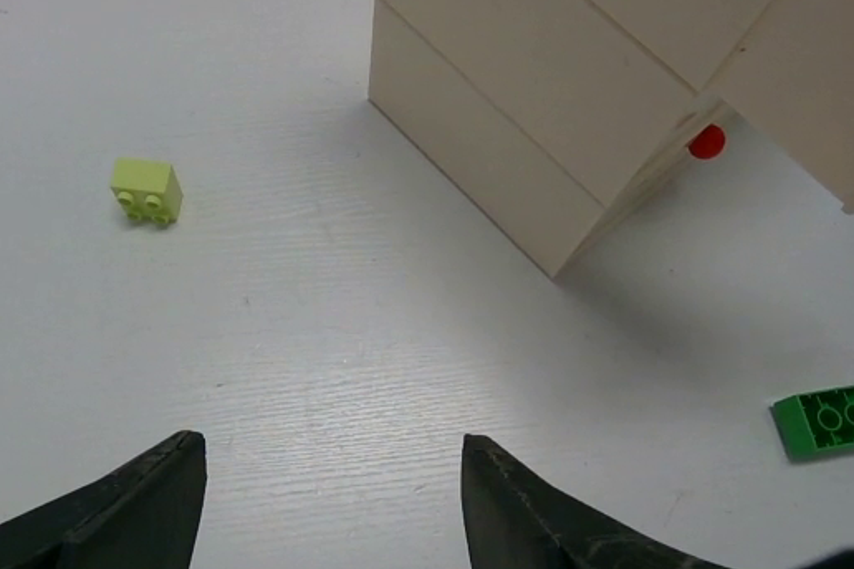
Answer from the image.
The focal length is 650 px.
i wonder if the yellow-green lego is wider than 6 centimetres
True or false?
False.
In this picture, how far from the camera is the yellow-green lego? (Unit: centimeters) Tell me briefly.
Maybe 36.2 centimetres.
